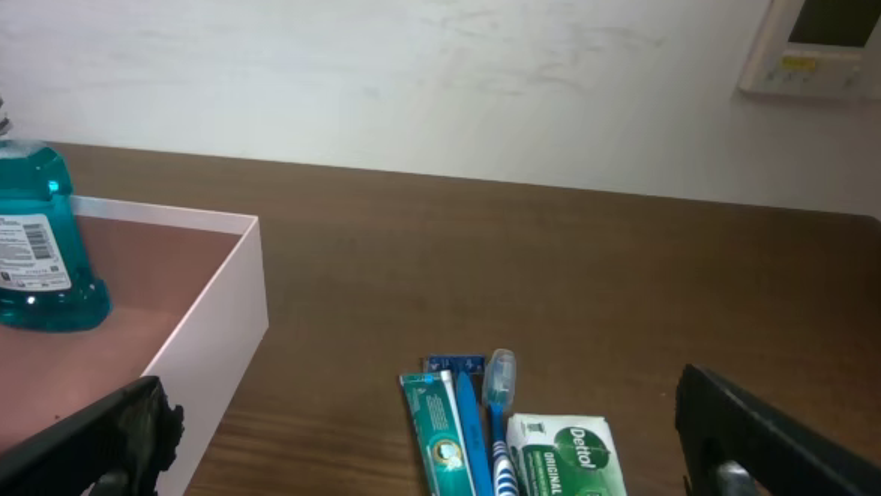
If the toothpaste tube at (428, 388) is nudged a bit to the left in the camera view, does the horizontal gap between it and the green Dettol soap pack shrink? No.
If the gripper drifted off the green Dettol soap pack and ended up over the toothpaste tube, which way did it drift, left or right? Left.
